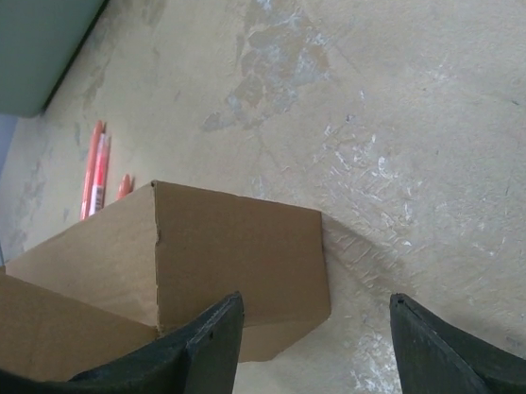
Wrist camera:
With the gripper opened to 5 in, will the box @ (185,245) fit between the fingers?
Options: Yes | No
Yes
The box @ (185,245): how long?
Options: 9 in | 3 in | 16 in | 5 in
5 in
